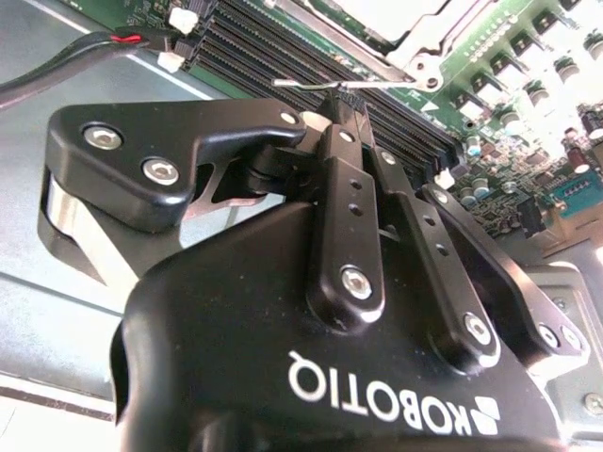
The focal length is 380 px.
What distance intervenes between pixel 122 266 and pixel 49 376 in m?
0.059

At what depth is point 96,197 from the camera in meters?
0.068

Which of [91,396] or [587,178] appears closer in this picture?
[91,396]

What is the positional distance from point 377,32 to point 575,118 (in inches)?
4.11

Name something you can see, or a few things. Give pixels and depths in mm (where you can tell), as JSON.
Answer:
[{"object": "thin metal locking lever", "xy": [301, 84], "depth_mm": 178}, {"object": "silver cpu cover", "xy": [415, 42], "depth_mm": 152}, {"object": "pale cpu", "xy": [372, 12]}]

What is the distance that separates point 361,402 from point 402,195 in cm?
5.8

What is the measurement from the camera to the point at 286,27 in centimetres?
15.9

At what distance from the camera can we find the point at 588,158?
18.7cm

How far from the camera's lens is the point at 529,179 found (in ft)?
0.677

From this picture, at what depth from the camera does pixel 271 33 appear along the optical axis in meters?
0.161

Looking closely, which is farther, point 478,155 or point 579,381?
point 478,155

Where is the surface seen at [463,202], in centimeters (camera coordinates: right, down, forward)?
(9.4, -1.3, 21.6)

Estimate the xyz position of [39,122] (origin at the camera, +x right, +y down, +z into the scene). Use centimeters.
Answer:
(-9.6, -3.8, 13.6)

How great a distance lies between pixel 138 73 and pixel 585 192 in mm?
233

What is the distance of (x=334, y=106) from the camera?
0.126 m

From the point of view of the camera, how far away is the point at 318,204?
0.083 m

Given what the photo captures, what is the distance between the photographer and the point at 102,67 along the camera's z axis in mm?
163

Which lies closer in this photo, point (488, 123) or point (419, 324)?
point (419, 324)
